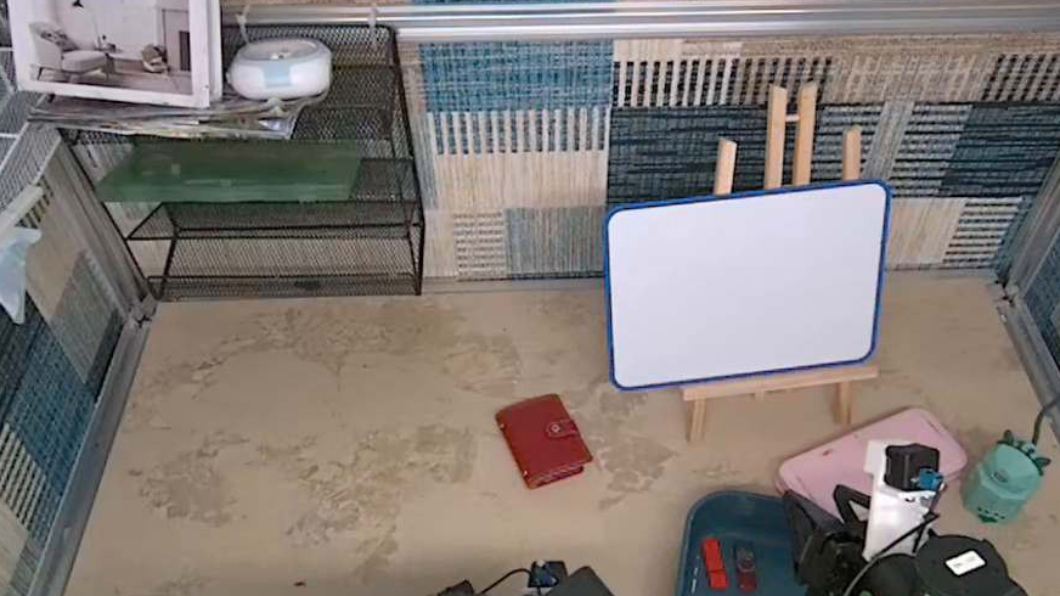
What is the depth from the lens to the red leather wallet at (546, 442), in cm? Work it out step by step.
Edge pixels: (525, 399), (568, 485)
Real size ≈ 11.6 cm
Size in the image = √((568 − 525)² + (485 − 399)²) = 96 px
Focal length ≈ 920 px
Depth = focal length × real size / size in the image = 920 × 11.6 / 96 = 111.2 cm
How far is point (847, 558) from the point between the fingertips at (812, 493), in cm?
10.7
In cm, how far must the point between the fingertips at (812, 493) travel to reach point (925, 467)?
14.3
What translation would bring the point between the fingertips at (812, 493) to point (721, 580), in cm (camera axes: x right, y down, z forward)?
-5.1, 11.1, 15.1
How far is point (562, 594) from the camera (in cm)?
68.1
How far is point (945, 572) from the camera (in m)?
0.606
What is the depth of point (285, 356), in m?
1.164
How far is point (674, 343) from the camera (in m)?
0.990
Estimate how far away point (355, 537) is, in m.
1.000
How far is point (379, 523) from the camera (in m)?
1.013
